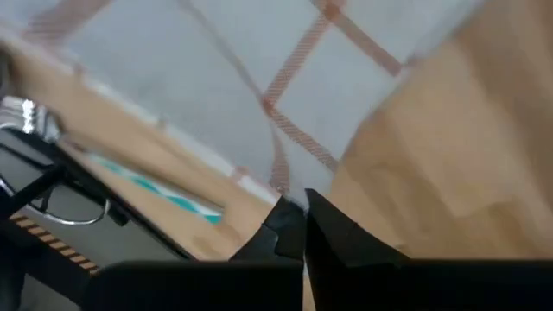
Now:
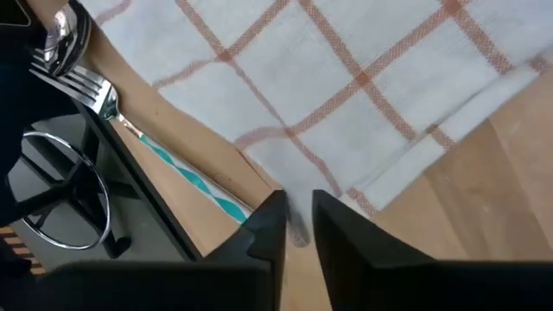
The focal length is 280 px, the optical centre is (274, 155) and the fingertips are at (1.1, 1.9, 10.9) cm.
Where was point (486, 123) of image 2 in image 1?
[379, 112]
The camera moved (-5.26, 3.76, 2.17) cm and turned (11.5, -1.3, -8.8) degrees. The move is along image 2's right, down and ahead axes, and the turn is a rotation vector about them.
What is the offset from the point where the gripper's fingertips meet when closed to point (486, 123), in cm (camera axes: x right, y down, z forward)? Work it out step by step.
Same point in image 1: (379, 112)
Lens distortion: small
With the camera's turn undone = (379, 112) rotated by (-11.5, 1.3, 8.8) degrees = (387, 185)
Disparity in x = 387 − 486 = -99 px
Pixels from centre = 387 − 274 = 113 px
Depth = (focal length × move right − pixels from centre × move ahead) ÷ disparity = (280 × (-5.26) − 113 × 2.17) ÷ (-99) = (-1472.8 − 245.21) ÷ (-99) = -1718.01 ÷ (-99) = 17.4 cm
Right of the camera = (x − centre x) × depth ÷ focal length = (486 − 274) × 17.4 ÷ 280 = 13.2 cm
Down from the camera = (y − centre y) × depth ÷ focal length = (123 − 155) × 17.4 ÷ 280 = -2.0 cm
From the fingertips = (right, down, depth) − fingertips = (13.2, -2.0, 17.4) − (1.1, 1.9, 10.9) = (12.1, -3.9, 6.5) cm
Would closing now pinch that exact spot? no
